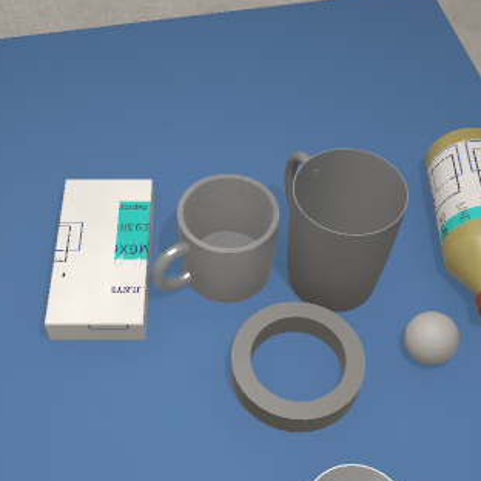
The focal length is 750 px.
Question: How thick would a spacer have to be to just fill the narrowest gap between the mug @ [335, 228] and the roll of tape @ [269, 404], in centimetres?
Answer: 0.9

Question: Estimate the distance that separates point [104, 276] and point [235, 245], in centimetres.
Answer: 12.3

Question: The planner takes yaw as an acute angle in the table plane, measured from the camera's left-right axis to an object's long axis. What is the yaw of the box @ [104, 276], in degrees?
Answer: 89

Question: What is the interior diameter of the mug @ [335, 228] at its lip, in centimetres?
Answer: 8.6

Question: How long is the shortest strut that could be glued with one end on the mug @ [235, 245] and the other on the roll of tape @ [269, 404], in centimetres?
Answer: 2.6

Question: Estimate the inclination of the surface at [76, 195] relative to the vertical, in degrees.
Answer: 90

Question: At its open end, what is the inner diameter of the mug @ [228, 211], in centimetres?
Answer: 7.3

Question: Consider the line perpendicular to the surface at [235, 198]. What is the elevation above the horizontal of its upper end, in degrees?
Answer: 1

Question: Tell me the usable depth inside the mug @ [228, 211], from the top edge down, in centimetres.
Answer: 6.9

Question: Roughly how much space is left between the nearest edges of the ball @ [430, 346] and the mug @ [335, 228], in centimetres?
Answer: 4.3

